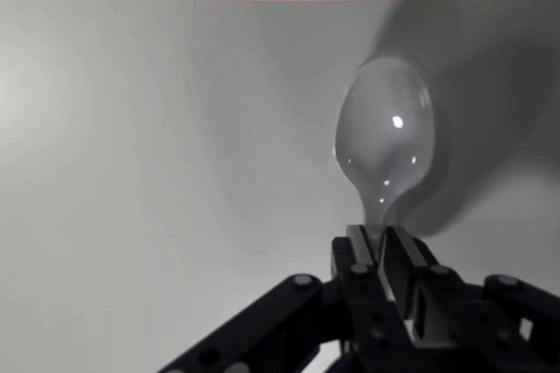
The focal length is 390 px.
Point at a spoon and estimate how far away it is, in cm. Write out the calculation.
Pixel: (384, 136)
Endpoints: (335, 145), (432, 161)
Span in the image = sqrt((432 - 335)**2 + (161 - 145)**2) = 98 px
Physical span ~ 4.0 cm
Distance from the camera = focal length * physical span / span in the image = 390 * 4.0 / 98 = 15.9 cm
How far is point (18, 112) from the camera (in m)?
0.23
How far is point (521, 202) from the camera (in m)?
0.15
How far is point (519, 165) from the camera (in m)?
0.14
